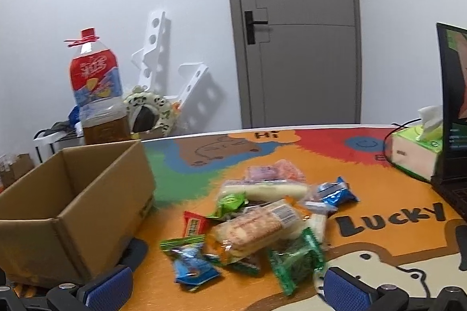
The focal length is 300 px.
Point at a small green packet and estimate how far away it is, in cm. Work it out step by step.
Pixel: (294, 264)
Edges: (274, 274), (320, 249)
Size in the image = sqrt((320 - 274)^2 + (274 - 249)^2) = 52 px
Actual size: about 4.9 cm
Depth = focal length * actual size / size in the image = 300 * 4.9 / 52 = 28.3 cm
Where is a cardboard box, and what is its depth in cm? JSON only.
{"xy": [65, 222], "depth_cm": 23.4}
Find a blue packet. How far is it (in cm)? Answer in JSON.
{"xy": [335, 193], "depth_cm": 37.5}
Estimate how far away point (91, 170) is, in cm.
42.9
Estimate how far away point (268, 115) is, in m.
2.057
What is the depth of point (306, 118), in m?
2.048
